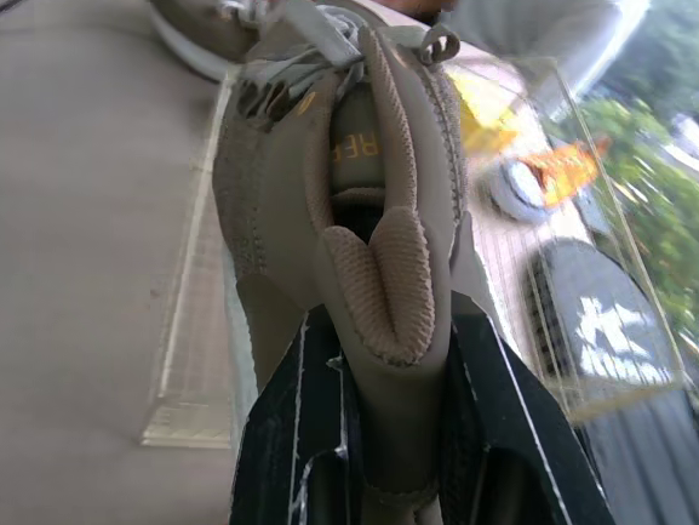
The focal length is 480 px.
Prompt: From point column 253, row 7, how far is point column 400, row 494? [centimeters]
Response: 51.7 centimetres

Prompt: I want the one farther from the camera, point column 367, row 474 or point column 652, row 409.
Response: Point column 652, row 409

Prompt: From this vantage point, how far off is point column 253, row 7? [centimeters]
Response: 48.2 centimetres

Prompt: Depth to point column 250, row 114, please. [centimeters]
Response: 13.5 centimetres

Prompt: depth from camera for point column 400, row 494
[centimeters]
Response: 7.5 centimetres

Prompt: Is point column 356, row 45 more in the foreground than point column 685, row 441?
Response: Yes

